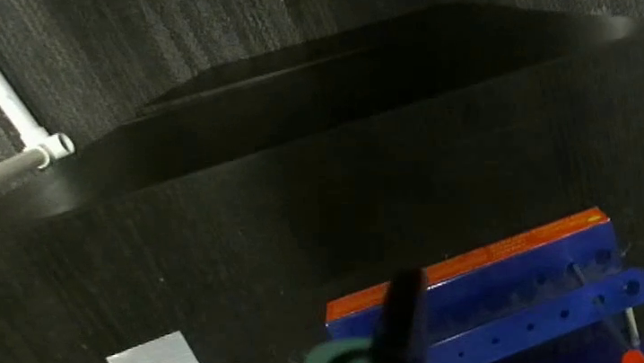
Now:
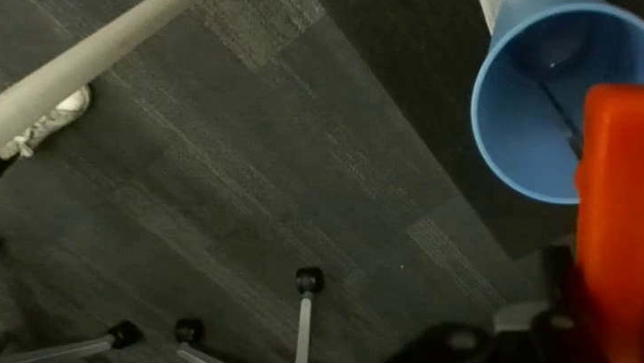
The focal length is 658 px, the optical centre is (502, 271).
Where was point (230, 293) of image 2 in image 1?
out of view
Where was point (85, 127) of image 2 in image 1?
out of view
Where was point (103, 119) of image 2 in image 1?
out of view
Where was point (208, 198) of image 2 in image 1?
out of view
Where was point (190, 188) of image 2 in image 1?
out of view
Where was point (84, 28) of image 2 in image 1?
out of view
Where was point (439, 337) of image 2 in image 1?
on the gripper
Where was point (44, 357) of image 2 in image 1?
out of view
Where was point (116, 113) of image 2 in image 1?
out of view
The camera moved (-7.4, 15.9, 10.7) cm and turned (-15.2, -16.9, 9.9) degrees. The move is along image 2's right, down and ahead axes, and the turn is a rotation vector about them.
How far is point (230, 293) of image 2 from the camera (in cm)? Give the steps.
Match in image 1: out of view, so can't triangulate
Depth ≈ 163.5 cm
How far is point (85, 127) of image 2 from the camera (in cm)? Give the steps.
Match in image 1: out of view, so can't triangulate
Depth ≈ 139.1 cm
